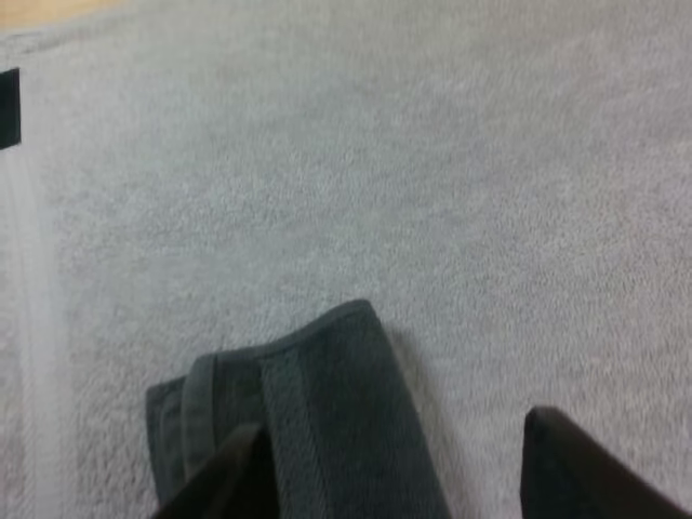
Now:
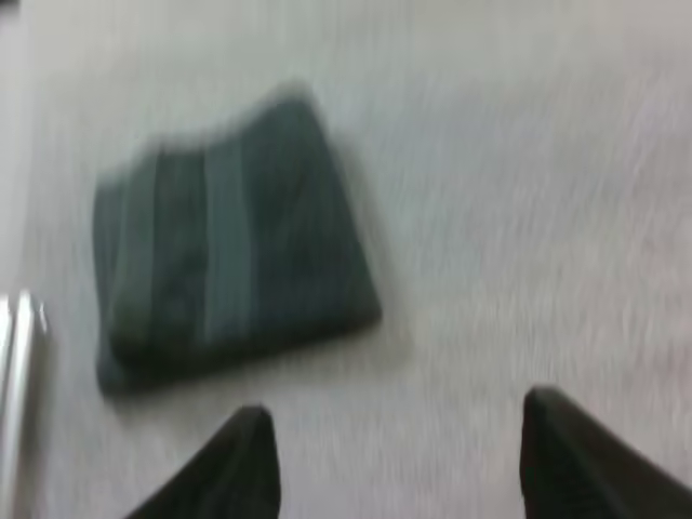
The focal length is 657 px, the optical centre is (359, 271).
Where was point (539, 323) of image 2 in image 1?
out of view
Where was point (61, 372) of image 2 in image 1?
out of view
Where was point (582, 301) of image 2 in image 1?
out of view
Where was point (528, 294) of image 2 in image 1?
out of view
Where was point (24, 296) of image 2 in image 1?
out of view
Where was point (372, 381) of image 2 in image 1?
out of view
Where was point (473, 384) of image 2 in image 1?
out of view
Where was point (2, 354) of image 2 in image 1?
out of view
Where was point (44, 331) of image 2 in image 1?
out of view
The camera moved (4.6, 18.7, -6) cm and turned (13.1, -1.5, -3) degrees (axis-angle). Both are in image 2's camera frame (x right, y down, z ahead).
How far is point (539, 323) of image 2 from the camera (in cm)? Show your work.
In image 1: out of view, so can't triangulate
Depth ≈ 29.6 cm
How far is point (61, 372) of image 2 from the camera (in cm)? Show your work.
In image 1: out of view, so can't triangulate
Depth ≈ 32.0 cm
